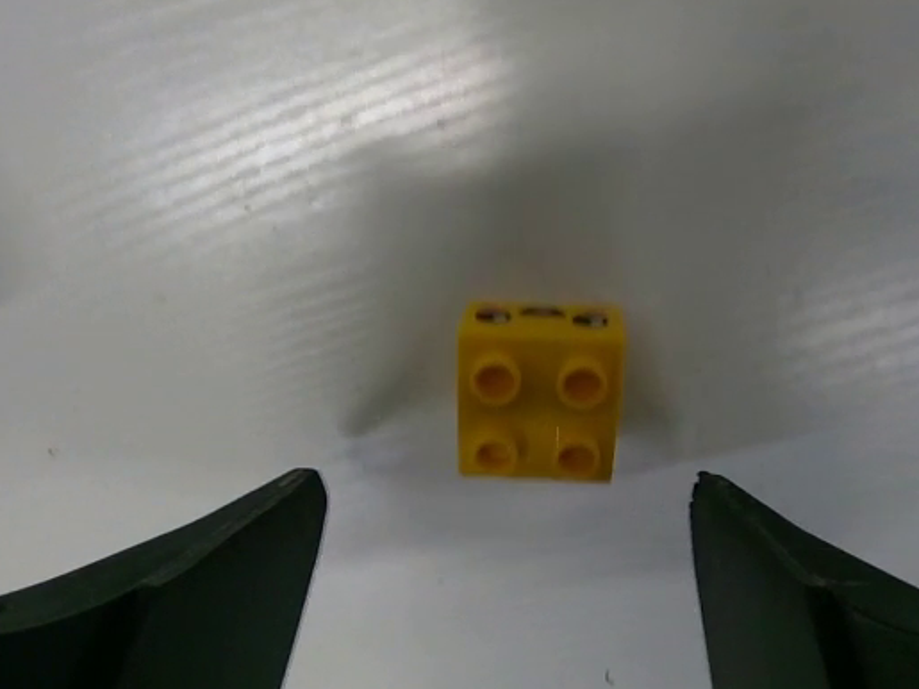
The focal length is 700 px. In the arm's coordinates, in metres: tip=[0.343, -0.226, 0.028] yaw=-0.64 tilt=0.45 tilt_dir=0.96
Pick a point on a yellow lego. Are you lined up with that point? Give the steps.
Yellow lego: at (541, 368)
Spot straight below the gripper: (498, 455)
Error right in the image ≈ 0.009 m
Error up in the image ≈ 0.029 m
Image right, in the arm's axes = (cos(yaw), sin(yaw)) = (cos(-0.64), sin(-0.64)) = (0.802, -0.597)
Image up, in the arm's axes = (-sin(yaw), cos(yaw)) = (0.597, 0.802)
Move = error right × image right + error up × image up = 0.009 × (0.802, -0.597) + 0.029 × (0.597, 0.802) = (0.025, 0.018) m
Goal = tip + move = (0.343, -0.226) + (0.025, 0.018) = (0.368, -0.208) m
Distance to move = √(0.025² + 0.018²) = 0.031 m
Lined up (within 0.02 m)? 0.031 ≥ 0.02, so no
